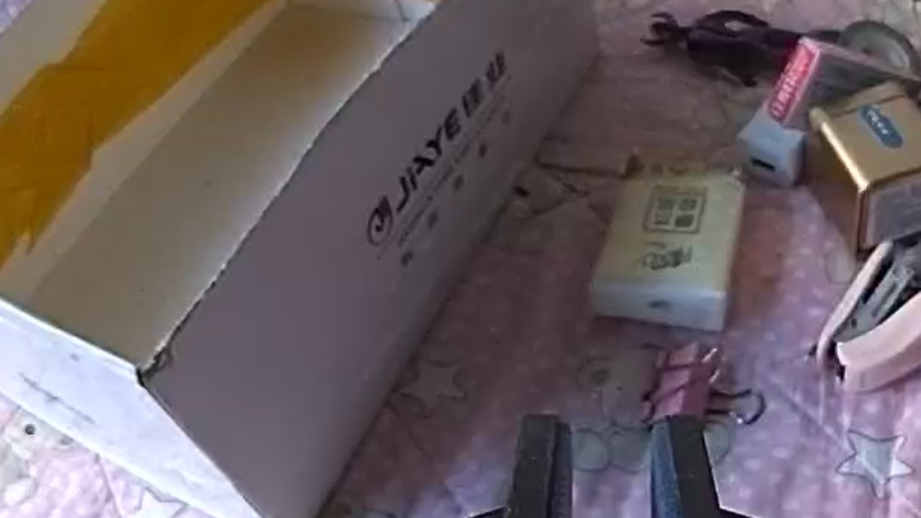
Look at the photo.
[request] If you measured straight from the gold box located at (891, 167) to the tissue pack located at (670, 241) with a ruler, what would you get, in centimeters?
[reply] Roughly 9.4 cm.
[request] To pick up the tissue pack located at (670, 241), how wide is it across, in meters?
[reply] About 0.053 m.
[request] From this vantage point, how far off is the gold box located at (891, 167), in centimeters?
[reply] 35.9 cm, roughly.
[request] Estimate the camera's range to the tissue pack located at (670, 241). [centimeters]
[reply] About 37.1 cm from the camera.
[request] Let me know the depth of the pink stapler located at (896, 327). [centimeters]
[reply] I'd estimate 33.4 cm.
